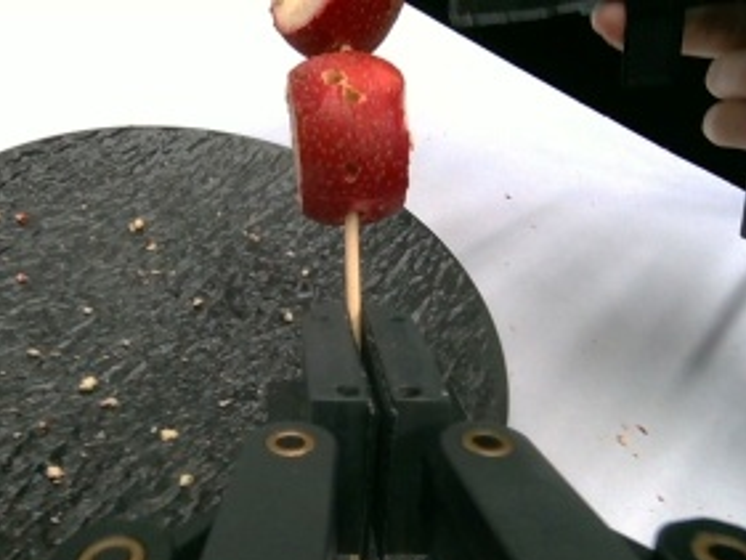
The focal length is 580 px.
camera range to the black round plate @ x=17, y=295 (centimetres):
18.7
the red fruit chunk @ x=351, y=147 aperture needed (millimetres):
19
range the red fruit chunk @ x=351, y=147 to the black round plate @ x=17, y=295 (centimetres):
13.8
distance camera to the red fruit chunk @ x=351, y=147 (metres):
0.093
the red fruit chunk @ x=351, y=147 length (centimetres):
2.7
